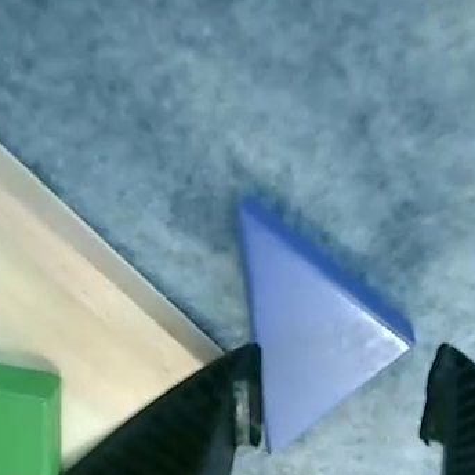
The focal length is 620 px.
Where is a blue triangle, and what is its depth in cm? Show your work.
Position in the image: (326, 332)
Edges: (254, 326), (388, 307)
Size in pixels = sqrt((388 - 254)**2 + (326 - 307)**2) = 135 px
Physical size ~ 2.9 cm
Depth = focal length * physical size / size in pixels = 620 * 2.9 / 135 = 13.3 cm
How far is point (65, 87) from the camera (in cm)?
11.6
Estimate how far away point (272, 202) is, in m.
0.12
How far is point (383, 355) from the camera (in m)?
0.13
